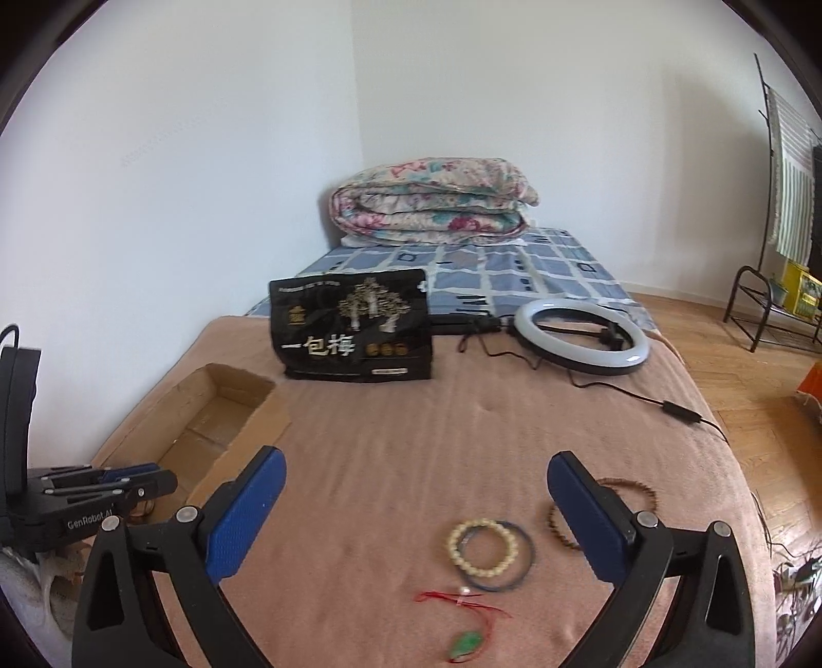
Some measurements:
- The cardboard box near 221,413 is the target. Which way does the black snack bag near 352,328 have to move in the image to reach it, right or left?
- Left
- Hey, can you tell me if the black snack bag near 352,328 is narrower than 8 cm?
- Nope
